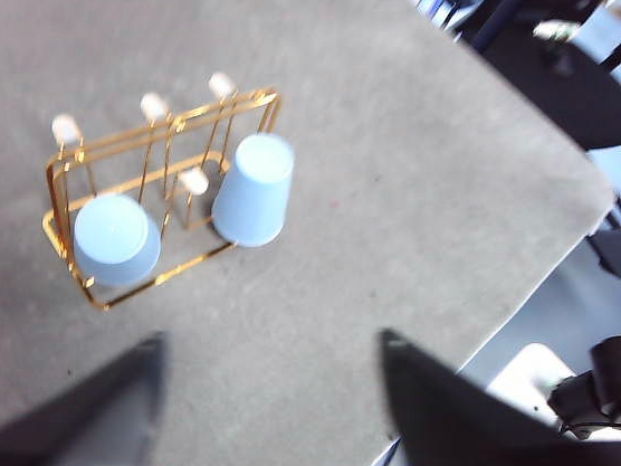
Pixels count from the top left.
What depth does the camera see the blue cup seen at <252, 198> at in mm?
About 495 mm.

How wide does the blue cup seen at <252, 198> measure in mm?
About 68 mm.

